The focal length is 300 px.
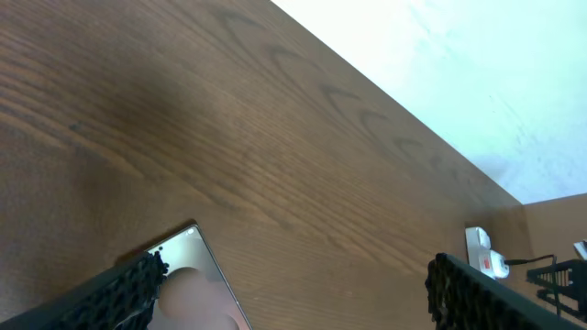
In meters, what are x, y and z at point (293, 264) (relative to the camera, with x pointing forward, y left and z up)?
(0.357, 0.002, -0.119)

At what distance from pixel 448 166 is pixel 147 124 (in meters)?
0.657

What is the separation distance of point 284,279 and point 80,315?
0.296 meters

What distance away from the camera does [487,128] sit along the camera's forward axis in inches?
26.87

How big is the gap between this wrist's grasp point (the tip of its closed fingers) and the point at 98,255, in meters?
0.221

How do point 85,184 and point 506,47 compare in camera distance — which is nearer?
point 85,184

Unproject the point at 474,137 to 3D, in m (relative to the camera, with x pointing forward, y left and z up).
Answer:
(0.717, -0.433, 0.066)

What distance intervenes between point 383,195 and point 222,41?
0.349m

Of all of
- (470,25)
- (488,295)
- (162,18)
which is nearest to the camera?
(488,295)

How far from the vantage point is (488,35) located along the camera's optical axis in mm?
486

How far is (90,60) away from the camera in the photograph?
0.283 meters

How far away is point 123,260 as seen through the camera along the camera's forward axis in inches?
9.89

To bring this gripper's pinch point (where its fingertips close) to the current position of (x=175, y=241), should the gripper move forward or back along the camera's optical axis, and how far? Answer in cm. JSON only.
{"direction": "forward", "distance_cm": 17.6}

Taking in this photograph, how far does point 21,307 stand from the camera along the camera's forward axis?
0.207 metres

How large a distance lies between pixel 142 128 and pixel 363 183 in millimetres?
332

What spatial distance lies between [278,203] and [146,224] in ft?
0.497

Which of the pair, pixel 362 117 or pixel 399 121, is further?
pixel 399 121

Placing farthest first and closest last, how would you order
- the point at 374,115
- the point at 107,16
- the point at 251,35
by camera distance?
1. the point at 374,115
2. the point at 251,35
3. the point at 107,16

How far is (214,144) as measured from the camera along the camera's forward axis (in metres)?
0.339

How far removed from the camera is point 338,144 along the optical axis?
47.7 cm

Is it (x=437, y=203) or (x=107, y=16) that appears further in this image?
(x=437, y=203)

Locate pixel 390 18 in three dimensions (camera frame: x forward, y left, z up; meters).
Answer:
(0.483, -0.154, 0.239)

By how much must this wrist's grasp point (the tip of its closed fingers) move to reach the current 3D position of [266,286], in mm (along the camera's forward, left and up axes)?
(231, 31, -99)

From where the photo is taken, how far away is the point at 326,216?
0.413 metres

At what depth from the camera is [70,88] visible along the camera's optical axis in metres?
0.265

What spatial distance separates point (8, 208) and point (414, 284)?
1.694 ft

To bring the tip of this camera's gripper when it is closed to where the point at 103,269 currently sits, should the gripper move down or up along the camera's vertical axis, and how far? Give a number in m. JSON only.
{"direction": "down", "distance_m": 0.052}
